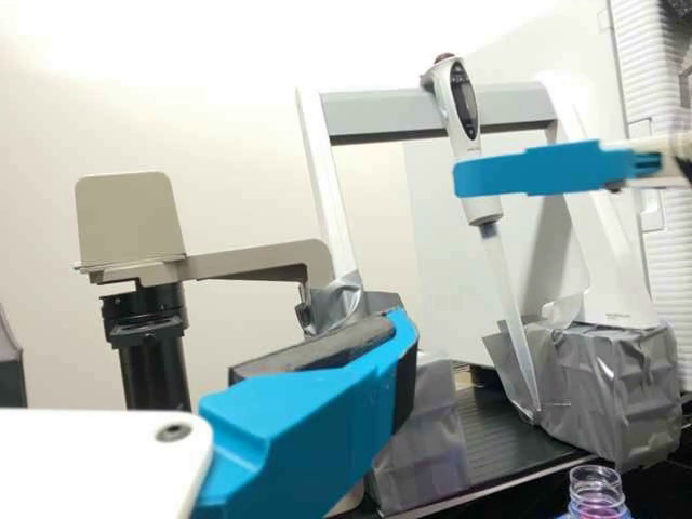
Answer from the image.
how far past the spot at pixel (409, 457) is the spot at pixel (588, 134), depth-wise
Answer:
12.3cm
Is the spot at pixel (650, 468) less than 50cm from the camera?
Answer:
no
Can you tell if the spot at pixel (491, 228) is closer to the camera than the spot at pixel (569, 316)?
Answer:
yes
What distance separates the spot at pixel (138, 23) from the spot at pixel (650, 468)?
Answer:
131.5cm
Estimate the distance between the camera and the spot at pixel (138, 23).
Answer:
107.5cm
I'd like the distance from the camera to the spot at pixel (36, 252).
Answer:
96.3cm
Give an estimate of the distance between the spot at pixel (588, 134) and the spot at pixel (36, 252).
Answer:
100.1cm
